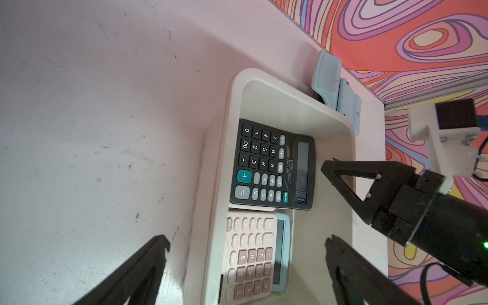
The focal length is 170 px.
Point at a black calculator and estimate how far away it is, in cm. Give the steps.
Pixel: (273, 176)
Edges: (270, 206), (279, 129)
Size in the image = sqrt((279 - 270)^2 + (206 - 129)^2) = 78 px
Actual size: about 11.7 cm
Depth = focal length * actual size / size in the image = 170 * 11.7 / 78 = 25.5 cm
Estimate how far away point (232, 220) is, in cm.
24.8
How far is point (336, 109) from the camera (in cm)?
42.3
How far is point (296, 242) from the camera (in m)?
0.304
